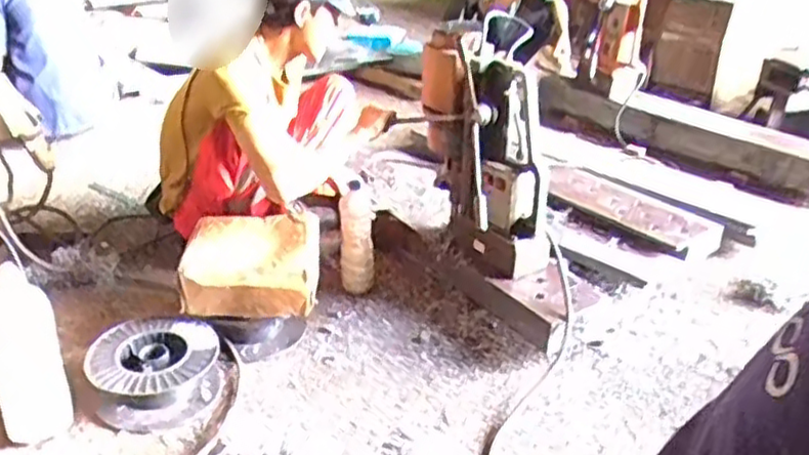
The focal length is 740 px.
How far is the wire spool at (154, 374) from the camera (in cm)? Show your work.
Edges: (84, 374), (224, 374)
Physical span ≈ 29.7 cm
Apparent span = 224 - 84 = 140 px
Distance from the camera = focal length × physical span / apparent span = 740 × 29.7 / 140 = 157.0 cm
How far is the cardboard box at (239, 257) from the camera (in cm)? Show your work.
Edges: (177, 268), (319, 267)
Physical span ≈ 33.3 cm
Apparent span = √((319 - 177)² + (268 - 267)²) = 142 px
Distance from the camera = focal length × physical span / apparent span = 740 × 33.3 / 142 = 173.5 cm
